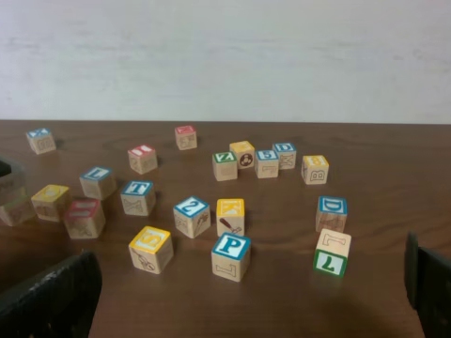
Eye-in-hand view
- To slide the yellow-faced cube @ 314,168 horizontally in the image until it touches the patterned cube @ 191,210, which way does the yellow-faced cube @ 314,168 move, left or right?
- Left.
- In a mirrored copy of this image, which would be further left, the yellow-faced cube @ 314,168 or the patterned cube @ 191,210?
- The yellow-faced cube.
